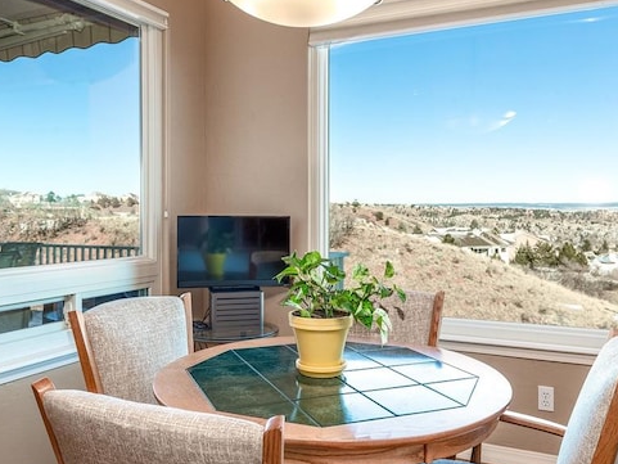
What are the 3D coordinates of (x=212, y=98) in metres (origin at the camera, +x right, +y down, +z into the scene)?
(-0.61, -0.84, 3.48)

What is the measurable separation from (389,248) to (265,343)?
1238 millimetres

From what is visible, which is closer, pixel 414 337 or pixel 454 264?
pixel 414 337

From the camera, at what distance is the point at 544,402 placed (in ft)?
8.91

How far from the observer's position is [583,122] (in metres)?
2.74

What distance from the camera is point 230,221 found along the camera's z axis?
3100mm

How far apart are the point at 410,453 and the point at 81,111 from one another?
2.28 m

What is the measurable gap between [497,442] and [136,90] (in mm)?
2650

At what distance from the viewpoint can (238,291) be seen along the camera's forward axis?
10.1 feet

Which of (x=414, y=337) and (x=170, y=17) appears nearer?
(x=414, y=337)

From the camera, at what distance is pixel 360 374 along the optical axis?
5.79 ft

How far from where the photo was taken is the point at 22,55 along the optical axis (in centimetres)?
242

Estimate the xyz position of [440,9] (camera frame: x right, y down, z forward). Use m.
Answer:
(0.68, -1.16, 2.90)

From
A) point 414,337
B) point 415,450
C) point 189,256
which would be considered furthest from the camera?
point 189,256

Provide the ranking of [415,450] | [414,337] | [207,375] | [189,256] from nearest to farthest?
[415,450]
[207,375]
[414,337]
[189,256]

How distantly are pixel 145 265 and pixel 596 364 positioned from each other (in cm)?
229

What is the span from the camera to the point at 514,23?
9.36ft

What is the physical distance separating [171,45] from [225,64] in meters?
0.38

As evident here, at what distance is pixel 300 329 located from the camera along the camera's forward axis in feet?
5.64

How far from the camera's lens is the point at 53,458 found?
2.51 m

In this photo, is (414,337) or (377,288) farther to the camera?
(414,337)

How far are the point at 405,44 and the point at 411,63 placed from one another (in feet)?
0.38

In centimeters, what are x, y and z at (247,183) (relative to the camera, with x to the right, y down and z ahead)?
(-38, -30, 339)
